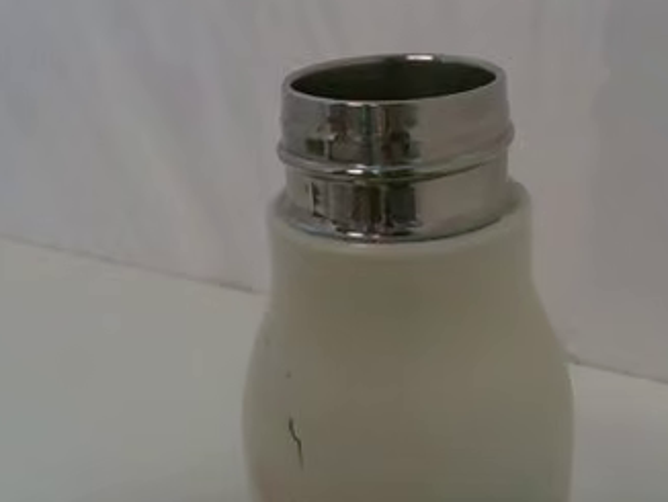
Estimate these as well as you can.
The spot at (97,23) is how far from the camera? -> 53.8 centimetres
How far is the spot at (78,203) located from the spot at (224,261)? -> 13.4 centimetres
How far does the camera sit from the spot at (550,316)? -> 45.4 centimetres
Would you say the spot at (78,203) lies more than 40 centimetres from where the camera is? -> yes
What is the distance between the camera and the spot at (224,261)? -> 57.3 centimetres
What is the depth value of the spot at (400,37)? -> 43.1 centimetres
